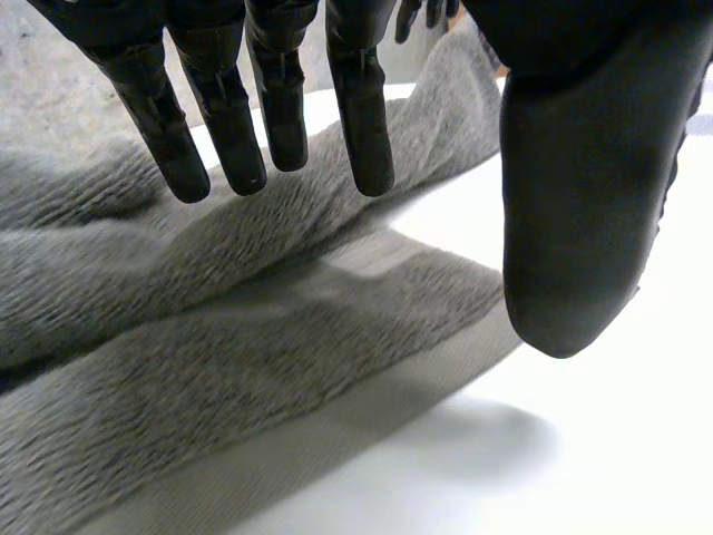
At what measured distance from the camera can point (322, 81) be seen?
38.41 inches

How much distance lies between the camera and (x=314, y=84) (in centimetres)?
96.3

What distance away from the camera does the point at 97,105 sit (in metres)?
0.650

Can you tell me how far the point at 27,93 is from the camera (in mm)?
584

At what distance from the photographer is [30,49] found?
57.8 cm

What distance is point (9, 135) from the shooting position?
1.900 ft

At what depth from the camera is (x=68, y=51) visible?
61.0 centimetres

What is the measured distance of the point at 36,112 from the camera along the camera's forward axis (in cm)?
59.5
